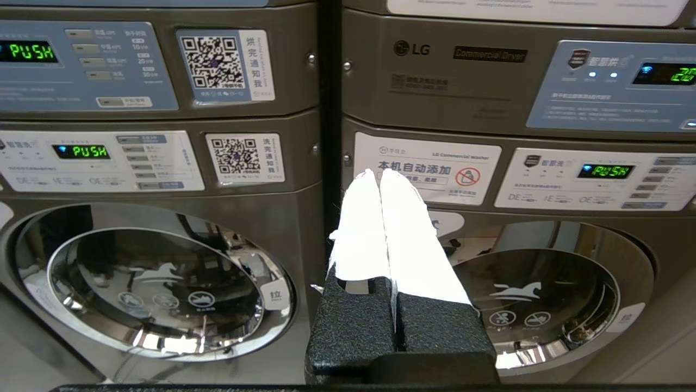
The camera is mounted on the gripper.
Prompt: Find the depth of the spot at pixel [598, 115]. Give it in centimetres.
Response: Around 40.8 cm

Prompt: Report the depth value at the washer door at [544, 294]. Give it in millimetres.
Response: Around 673 mm

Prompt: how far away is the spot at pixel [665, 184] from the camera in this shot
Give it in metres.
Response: Around 0.481 m

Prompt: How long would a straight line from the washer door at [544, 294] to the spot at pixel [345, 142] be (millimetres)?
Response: Around 496 mm

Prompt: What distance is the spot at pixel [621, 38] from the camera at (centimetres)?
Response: Around 34.9 cm

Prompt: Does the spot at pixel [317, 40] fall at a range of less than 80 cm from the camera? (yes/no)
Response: Yes

